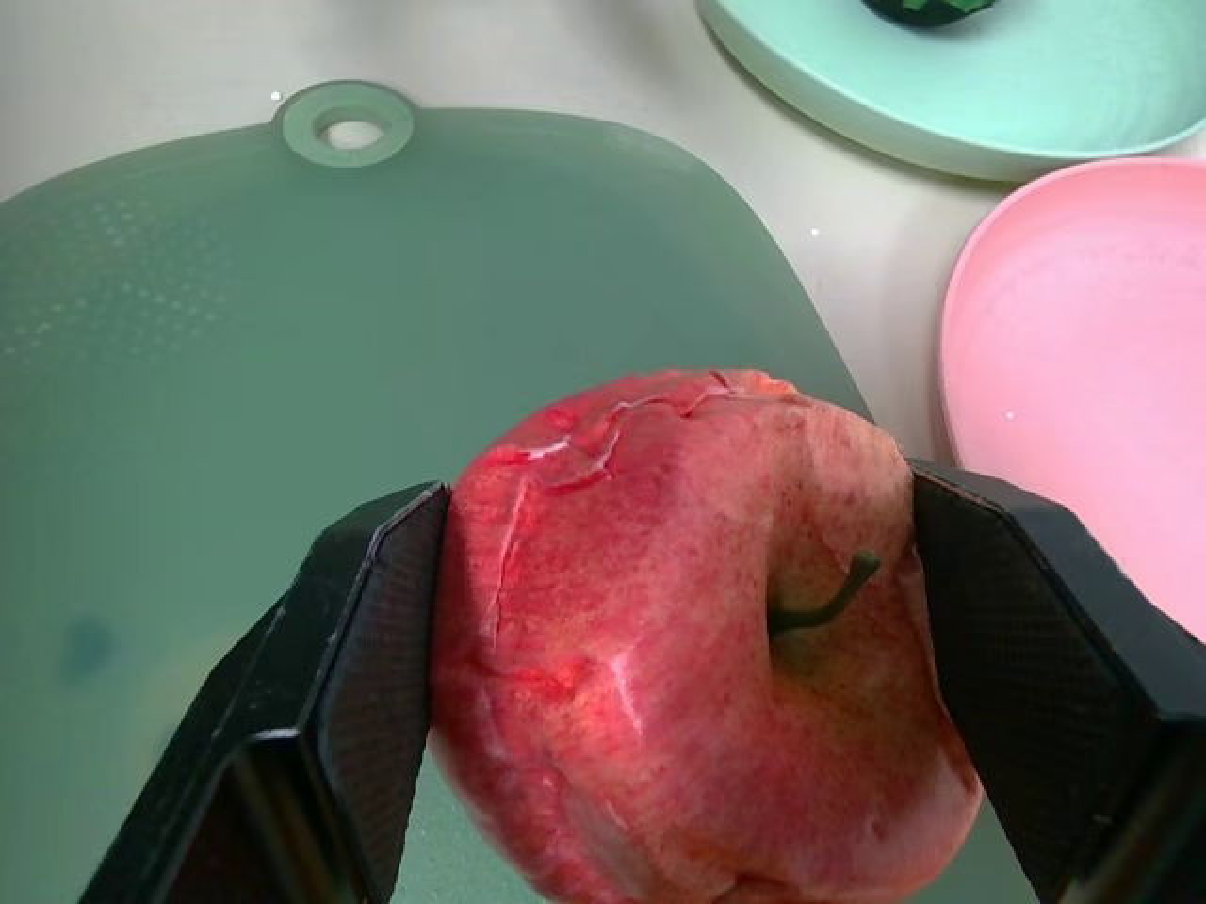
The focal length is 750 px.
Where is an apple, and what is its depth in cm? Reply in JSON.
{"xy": [688, 710], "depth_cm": 6.9}
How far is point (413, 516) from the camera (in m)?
0.082
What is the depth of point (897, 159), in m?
0.238
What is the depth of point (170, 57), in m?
0.221
